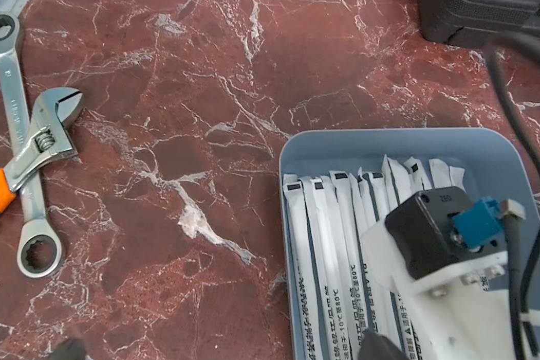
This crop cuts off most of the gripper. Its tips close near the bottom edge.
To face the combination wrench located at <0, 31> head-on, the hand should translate 21.2 cm left and 3.7 cm up.
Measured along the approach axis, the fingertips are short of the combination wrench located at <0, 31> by 28.1 cm.
